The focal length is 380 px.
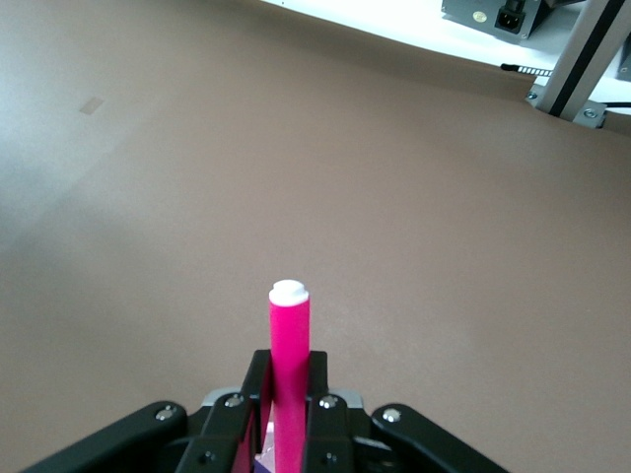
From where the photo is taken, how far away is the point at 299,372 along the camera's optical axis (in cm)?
14.5

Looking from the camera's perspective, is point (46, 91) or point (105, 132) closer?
point (105, 132)

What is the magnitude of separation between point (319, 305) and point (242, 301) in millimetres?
73

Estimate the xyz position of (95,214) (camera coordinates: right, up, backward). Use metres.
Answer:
(-0.251, 0.027, -0.427)

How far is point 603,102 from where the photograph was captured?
1.309ft

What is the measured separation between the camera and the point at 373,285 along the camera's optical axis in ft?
1.126

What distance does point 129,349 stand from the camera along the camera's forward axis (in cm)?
34.4

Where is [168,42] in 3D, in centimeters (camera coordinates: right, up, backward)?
(-22.7, 29.5, -57.2)

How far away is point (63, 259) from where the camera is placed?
403mm

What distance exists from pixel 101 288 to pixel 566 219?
0.452 metres

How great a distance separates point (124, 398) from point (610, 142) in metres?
0.519

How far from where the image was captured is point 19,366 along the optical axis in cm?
35.0

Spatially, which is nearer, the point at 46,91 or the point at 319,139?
the point at 319,139

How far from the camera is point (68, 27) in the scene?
0.633 metres

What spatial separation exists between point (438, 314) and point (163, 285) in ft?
0.849

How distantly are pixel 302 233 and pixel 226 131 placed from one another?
0.583ft

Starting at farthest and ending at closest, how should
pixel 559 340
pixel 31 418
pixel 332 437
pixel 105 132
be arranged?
pixel 105 132, pixel 31 418, pixel 559 340, pixel 332 437

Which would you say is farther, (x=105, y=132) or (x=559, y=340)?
(x=105, y=132)

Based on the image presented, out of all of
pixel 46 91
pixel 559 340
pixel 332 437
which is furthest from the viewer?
pixel 46 91

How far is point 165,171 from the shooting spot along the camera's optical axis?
1.456ft

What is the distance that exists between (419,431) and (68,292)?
1.297ft

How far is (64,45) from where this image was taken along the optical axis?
0.606 m

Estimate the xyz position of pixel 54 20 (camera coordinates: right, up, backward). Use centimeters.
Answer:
(-45.1, 37.3, -64.8)
